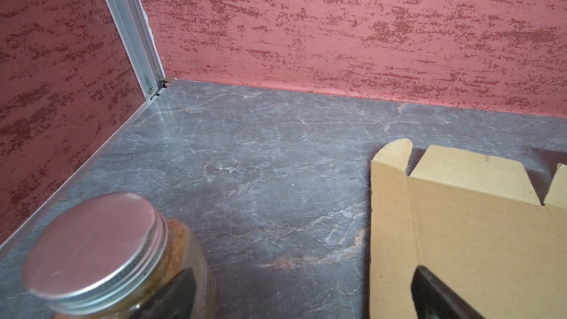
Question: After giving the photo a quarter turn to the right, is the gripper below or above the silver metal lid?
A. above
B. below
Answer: B

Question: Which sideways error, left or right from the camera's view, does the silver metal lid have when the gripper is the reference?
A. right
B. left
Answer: B

